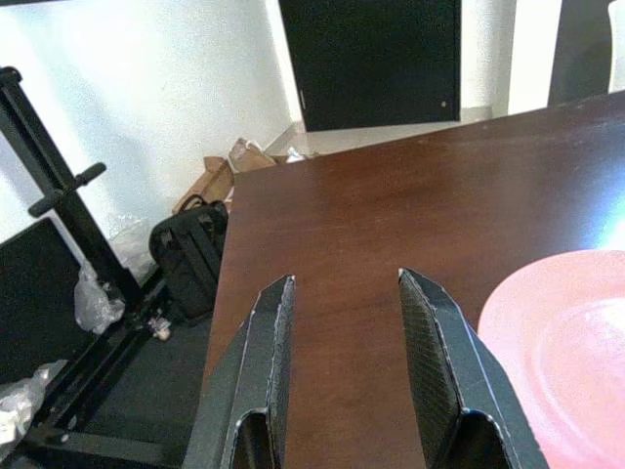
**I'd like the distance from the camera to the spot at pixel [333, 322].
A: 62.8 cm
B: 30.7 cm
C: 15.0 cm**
B

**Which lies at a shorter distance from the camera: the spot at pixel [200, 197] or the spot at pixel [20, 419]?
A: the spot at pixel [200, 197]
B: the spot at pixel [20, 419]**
B

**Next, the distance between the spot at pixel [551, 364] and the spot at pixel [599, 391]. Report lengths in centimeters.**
2.5 cm

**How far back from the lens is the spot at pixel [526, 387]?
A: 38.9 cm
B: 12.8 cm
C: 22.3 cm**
C

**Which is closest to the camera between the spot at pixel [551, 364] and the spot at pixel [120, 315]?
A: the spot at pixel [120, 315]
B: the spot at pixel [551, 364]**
B

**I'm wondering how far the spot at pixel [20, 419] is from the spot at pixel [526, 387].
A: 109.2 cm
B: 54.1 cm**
A

